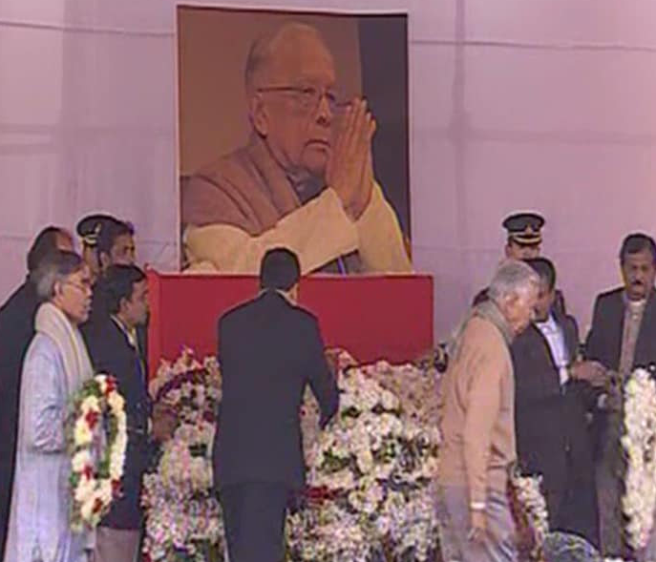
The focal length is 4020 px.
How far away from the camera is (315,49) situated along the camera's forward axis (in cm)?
2056

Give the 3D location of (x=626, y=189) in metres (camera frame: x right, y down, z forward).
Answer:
(1.56, -0.48, 21.04)

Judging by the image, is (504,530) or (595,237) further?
(595,237)

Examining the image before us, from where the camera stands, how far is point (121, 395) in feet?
48.8

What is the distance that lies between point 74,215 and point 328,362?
11.5 ft

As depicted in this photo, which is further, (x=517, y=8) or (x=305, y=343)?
(x=517, y=8)

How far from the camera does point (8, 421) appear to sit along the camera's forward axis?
1457cm

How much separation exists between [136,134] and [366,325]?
5.18 feet

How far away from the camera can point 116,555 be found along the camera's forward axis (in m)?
15.8

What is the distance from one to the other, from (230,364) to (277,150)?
17.5 ft

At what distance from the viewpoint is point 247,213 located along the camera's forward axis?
20.1 metres

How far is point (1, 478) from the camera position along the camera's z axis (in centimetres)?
1472

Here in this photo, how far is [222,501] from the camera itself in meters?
15.3

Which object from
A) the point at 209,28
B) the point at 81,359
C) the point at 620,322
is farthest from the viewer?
the point at 209,28

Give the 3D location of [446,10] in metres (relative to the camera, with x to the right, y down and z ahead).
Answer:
(0.61, -1.40, 20.84)

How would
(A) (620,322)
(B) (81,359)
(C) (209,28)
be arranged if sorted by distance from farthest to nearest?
(C) (209,28) > (A) (620,322) > (B) (81,359)

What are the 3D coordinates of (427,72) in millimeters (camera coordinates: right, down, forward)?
(512, -1074, 20756)

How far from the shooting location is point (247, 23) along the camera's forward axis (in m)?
20.3

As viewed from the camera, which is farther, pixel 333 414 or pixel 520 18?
pixel 520 18

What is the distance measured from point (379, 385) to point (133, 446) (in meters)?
1.11

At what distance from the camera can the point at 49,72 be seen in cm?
1926

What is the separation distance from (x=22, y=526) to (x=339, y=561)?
2.17 metres

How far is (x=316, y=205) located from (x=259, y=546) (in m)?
5.50
